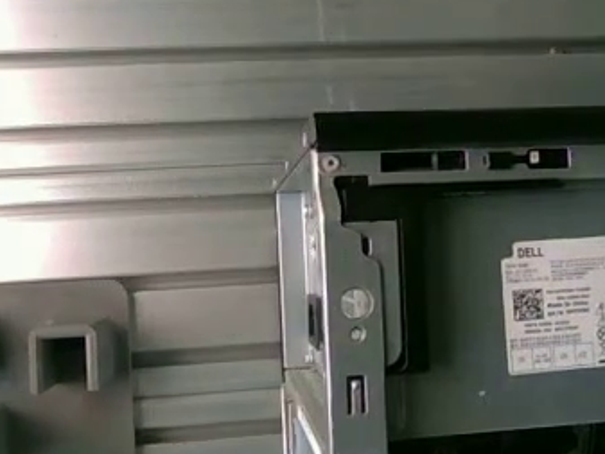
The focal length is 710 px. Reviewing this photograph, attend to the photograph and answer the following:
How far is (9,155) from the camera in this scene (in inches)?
14.49

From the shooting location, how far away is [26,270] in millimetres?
366

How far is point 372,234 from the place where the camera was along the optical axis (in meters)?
0.211

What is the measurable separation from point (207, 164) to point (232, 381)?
116mm

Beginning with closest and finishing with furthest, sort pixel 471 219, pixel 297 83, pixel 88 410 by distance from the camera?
1. pixel 471 219
2. pixel 88 410
3. pixel 297 83

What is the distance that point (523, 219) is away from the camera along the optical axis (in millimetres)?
230

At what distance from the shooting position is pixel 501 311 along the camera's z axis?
228 millimetres

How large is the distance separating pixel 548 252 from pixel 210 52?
22.2 centimetres

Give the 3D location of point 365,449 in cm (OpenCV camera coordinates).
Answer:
(1.8, 6.5, 20.7)

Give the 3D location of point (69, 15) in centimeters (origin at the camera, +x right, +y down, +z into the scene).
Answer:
(-12.3, -11.2, 37.4)

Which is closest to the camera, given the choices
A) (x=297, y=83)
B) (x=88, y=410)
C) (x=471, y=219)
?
(x=471, y=219)

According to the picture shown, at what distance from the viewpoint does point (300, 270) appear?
36.9 centimetres

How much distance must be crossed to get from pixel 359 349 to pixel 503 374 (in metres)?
0.053

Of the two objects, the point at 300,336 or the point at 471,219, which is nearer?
the point at 471,219

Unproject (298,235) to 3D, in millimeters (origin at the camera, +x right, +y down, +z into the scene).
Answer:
(-2, 5, 370)

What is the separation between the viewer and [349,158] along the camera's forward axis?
0.706 ft

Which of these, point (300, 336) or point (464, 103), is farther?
point (464, 103)

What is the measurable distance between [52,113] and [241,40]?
106 millimetres

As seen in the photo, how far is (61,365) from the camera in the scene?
348mm

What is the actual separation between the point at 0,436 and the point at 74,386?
0.041 meters

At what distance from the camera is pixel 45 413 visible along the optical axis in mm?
358

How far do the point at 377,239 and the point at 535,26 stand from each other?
0.247 meters

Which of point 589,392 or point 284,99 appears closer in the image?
point 589,392
